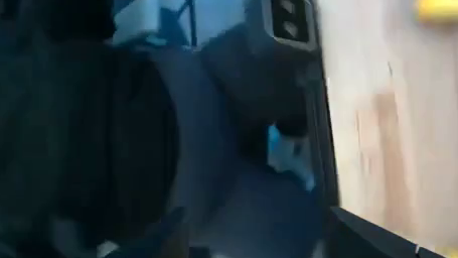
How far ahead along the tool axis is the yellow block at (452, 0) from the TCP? It's 3.5 inches.
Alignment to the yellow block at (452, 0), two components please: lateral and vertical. I'd say 4.0 inches right and 2.9 inches up.
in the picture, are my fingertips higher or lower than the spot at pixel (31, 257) The fingertips are higher in the picture.
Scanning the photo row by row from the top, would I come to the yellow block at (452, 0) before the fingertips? Yes.
